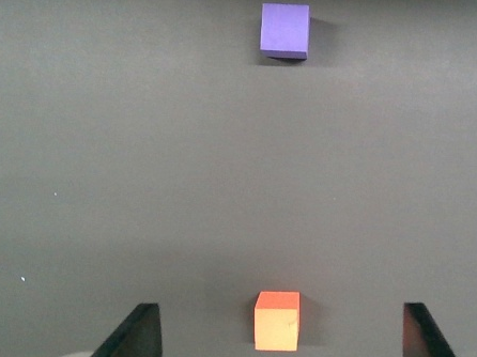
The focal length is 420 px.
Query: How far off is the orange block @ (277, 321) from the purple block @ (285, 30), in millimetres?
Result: Somewhere around 395 millimetres.
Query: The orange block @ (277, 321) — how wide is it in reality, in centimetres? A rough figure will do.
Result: It's about 6 centimetres across.
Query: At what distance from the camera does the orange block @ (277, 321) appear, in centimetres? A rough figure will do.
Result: I'd say 58 centimetres.
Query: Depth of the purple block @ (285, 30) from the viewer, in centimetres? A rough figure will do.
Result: Approximately 53 centimetres.
